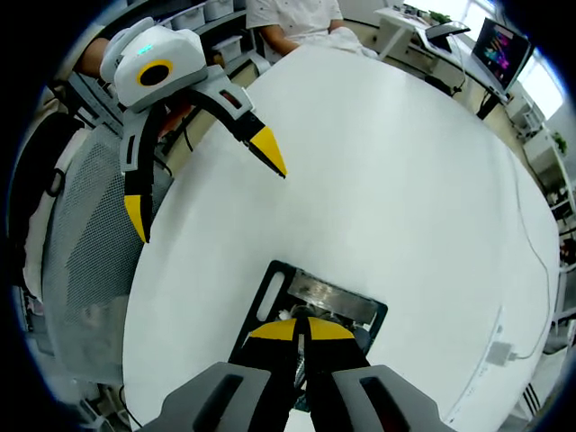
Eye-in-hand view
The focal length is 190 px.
[request] the depth at the vise @ [270, 301]?
[reply] The camera is 18.8 cm from the vise @ [270, 301].
[request] What depth does the camera see pixel [334, 288] at?
[reply] Roughly 15.2 cm from the viewpoint.
[request] Pixel [243, 281] is it farther from camera than pixel [409, 95]? Answer yes or no.
[reply] No
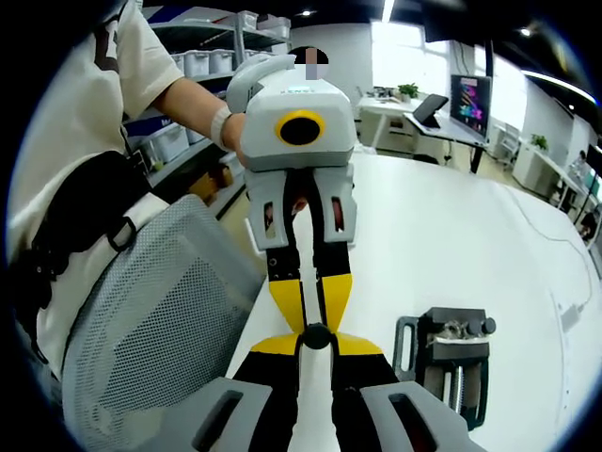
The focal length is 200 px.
[request] the depth at the small round black stopper @ [318, 336]?
[reply] The camera is 11.6 cm from the small round black stopper @ [318, 336].
[request] What depth does the camera see pixel [331, 81] at?
[reply] Roughly 304.2 cm from the viewpoint.
[request] Pixel [346, 201] is it farther from camera than pixel [412, 203]? Answer yes or no.
[reply] No
